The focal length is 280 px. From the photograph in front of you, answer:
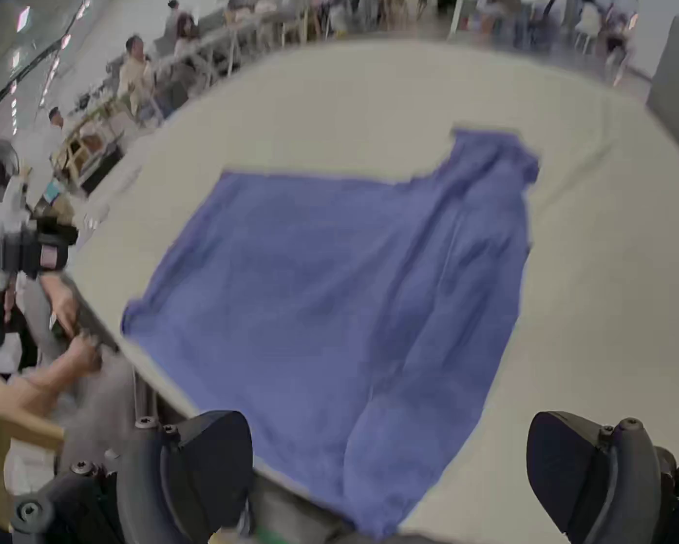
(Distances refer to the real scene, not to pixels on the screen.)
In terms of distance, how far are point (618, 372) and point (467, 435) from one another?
7.65 inches

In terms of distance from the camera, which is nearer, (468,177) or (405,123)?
(468,177)

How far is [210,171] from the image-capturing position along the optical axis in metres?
0.565

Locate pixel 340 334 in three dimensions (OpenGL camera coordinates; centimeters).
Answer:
(0.0, -6.5, -28.8)

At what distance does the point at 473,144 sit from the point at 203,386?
55.4cm

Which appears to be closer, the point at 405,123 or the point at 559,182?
the point at 559,182

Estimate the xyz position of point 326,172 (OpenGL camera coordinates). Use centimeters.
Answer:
(-2.6, 16.9, -45.7)

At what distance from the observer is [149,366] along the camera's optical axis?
334 millimetres

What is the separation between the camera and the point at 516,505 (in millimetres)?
153

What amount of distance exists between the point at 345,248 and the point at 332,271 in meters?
0.036

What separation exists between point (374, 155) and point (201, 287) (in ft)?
1.162

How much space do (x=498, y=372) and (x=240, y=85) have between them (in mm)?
1335

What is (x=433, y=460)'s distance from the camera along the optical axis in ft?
0.658

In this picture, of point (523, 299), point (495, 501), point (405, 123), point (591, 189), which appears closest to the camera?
point (495, 501)

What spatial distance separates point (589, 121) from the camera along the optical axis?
1.510ft

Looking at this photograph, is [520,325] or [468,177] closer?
[520,325]

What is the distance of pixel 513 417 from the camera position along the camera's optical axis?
0.201 meters

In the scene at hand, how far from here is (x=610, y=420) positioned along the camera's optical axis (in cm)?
15.9

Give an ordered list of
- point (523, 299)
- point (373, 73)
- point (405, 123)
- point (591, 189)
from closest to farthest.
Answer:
point (523, 299), point (591, 189), point (405, 123), point (373, 73)

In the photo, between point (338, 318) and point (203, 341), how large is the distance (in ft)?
0.586

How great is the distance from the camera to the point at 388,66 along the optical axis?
0.780 meters

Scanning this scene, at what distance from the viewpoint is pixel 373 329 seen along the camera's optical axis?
0.282 meters

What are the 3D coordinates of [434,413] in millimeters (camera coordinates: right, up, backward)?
(84, -131, -222)
